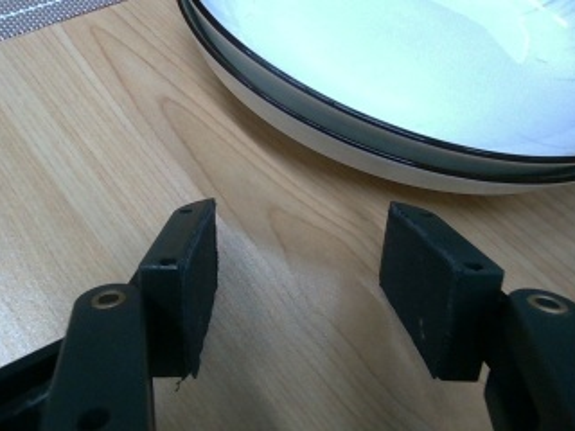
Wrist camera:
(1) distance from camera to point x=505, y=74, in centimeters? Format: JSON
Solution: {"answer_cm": 16.1}
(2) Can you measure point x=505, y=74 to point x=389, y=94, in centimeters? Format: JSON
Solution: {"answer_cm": 5.3}
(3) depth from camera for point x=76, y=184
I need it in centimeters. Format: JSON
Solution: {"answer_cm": 11.5}
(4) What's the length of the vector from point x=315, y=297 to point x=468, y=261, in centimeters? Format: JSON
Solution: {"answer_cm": 4.9}
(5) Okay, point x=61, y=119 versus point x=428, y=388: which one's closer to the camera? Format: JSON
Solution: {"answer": "point x=428, y=388"}
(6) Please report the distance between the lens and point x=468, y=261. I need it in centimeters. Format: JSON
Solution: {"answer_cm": 7.1}
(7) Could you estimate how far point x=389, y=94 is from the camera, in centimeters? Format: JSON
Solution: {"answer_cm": 14.7}
